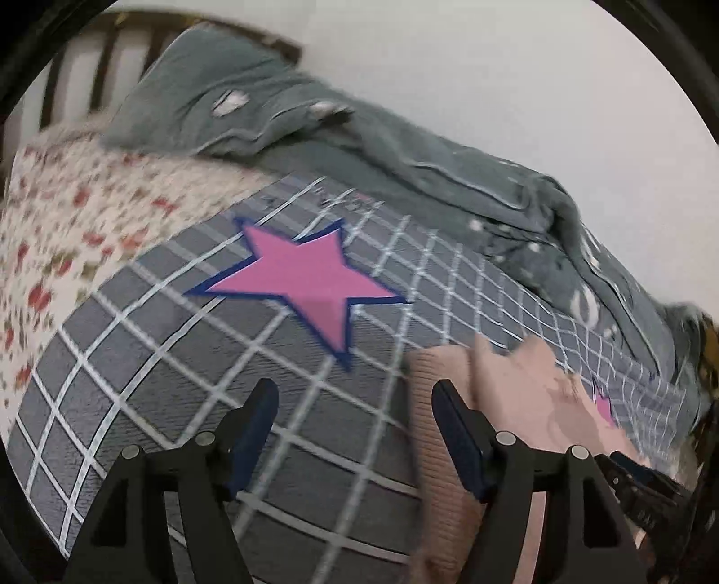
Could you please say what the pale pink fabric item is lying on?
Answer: The grey checked bedspread
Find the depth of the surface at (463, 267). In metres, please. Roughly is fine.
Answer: approx. 0.34 m
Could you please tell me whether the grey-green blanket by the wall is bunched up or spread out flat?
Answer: The grey-green blanket is bunched up along the wall.
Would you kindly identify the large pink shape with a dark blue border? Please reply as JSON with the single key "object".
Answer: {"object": "star"}
